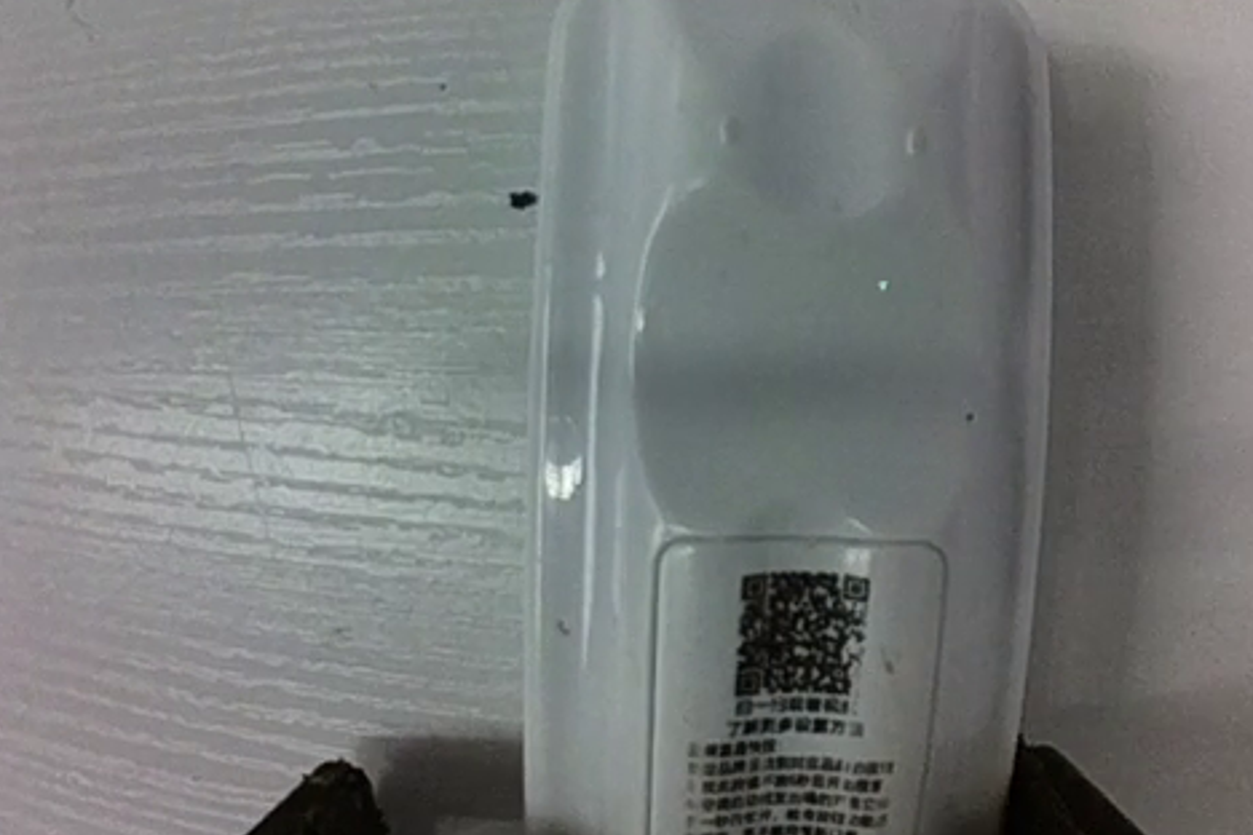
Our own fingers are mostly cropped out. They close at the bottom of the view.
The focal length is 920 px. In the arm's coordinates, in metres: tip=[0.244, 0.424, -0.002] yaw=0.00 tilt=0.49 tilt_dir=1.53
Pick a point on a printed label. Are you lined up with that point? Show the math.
Printed label: pixel (796, 646)
Spot straight below the gripper: (684, 816)
Error right in the picture ≈ 0.009 m
Error up in the picture ≈ 0.026 m
Picture right, in the arm's axes = (cos(yaw), sin(yaw)) = (cos(0.00), sin(0.00)) = (1.000, 0.000)
Picture up, in the arm's axes = (-sin(yaw), cos(yaw)) = (0.000, 1.000)
Move = error right × picture right + error up × picture up = 0.009 × (1.000, 0.000) + 0.026 × (0.000, 1.000) = (0.009, 0.026) m
Goal = tip + move = (0.244, 0.424) + (0.009, 0.026) = (0.253, 0.450) m
Distance to move = √(0.009² + 0.026²) = 0.028 m
Lined up (within 0.02 m)? 0.028 ≥ 0.02, so no
